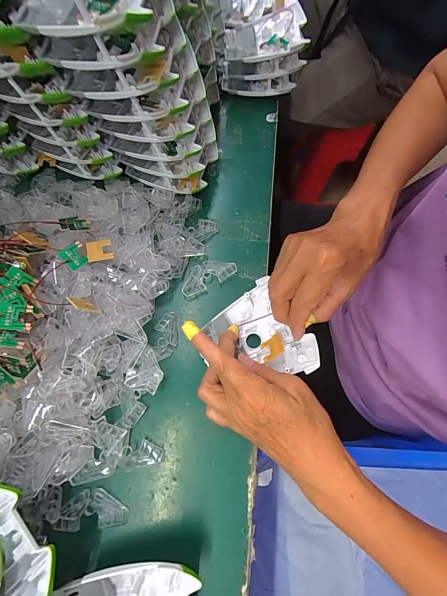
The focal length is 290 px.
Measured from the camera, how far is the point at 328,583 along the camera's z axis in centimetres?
54.2

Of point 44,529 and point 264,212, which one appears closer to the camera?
point 44,529

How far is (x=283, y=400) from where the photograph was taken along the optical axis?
23.1 cm

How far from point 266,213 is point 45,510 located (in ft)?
1.25

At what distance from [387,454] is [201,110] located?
1.459ft

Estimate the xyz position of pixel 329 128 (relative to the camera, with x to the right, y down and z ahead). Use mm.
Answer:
(275, -439, 740)

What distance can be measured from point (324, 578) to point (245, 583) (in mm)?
458

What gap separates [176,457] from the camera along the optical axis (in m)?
0.27

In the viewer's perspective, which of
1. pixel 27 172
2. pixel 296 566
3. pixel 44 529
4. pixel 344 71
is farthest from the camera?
pixel 344 71

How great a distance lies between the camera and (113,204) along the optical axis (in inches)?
13.24

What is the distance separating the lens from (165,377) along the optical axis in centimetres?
30.1

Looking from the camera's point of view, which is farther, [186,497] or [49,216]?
[49,216]

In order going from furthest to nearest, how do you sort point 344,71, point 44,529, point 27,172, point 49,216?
1. point 344,71
2. point 27,172
3. point 49,216
4. point 44,529

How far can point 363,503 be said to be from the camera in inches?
8.40

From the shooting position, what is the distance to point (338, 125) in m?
0.72

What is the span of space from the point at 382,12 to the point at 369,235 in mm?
594

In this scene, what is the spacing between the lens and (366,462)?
1.013 ft

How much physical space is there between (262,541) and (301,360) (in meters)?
0.50

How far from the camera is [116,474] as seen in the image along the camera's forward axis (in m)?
0.27

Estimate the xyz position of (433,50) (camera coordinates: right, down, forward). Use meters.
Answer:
(0.425, -0.501, 0.577)

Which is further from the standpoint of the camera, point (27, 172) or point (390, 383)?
point (27, 172)

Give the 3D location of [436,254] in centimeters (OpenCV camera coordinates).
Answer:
(19.7, -4.1, 26.4)

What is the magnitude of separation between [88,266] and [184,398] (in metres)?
0.17
